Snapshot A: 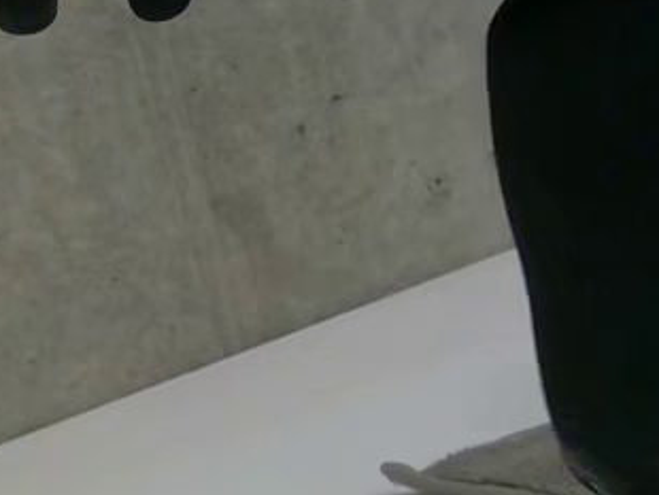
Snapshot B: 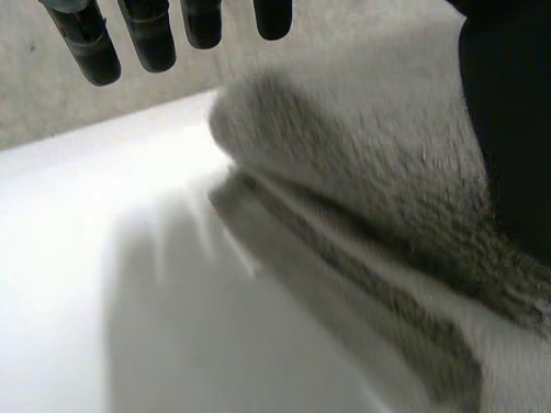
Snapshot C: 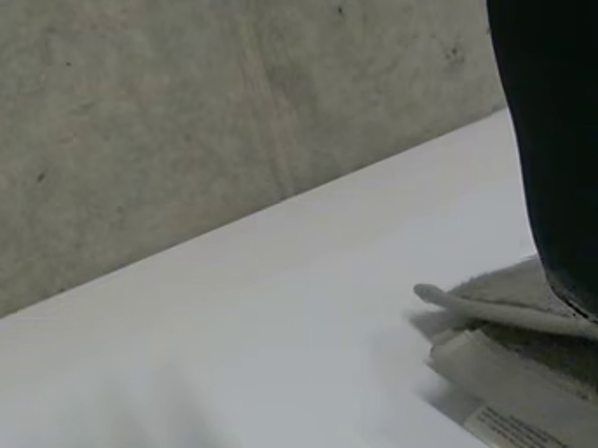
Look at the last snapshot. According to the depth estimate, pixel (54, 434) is 0.345 metres from the camera.
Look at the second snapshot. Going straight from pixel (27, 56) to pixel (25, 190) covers 0.279 metres.
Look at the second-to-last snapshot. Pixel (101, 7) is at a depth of 0.496 metres.
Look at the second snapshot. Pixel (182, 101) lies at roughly 0.536 metres from the camera.
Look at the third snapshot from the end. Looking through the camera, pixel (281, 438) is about 0.451 metres away.
